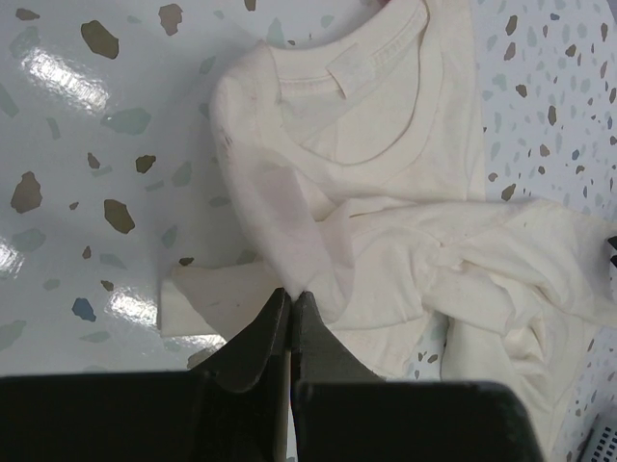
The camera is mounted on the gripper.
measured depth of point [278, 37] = 237 millimeters
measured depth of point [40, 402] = 32 millimeters
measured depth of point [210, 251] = 239 millimeters
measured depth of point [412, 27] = 270 millimeters
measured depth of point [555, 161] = 416 millimeters
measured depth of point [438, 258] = 303 millimeters
